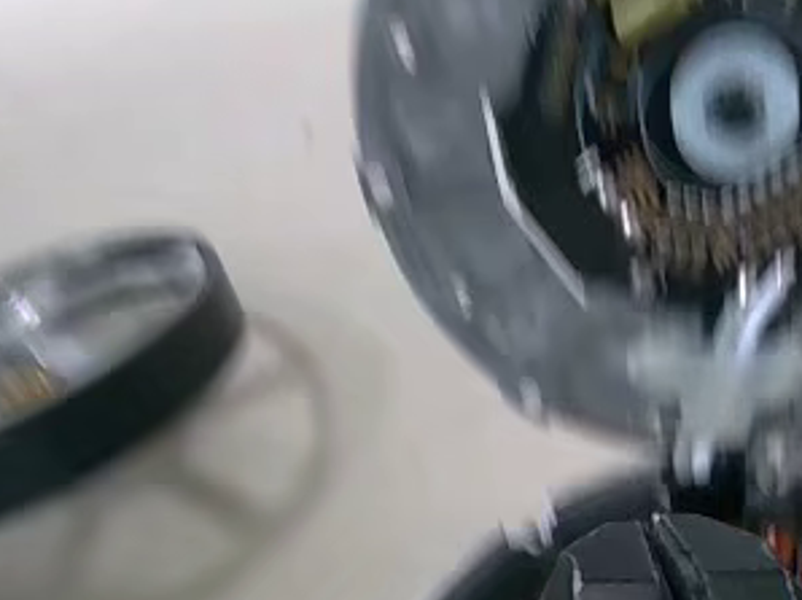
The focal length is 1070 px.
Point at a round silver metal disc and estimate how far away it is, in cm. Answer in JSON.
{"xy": [736, 79], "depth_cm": 12.8}
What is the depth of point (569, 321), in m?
0.140
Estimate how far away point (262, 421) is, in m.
0.216
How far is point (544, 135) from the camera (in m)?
0.131
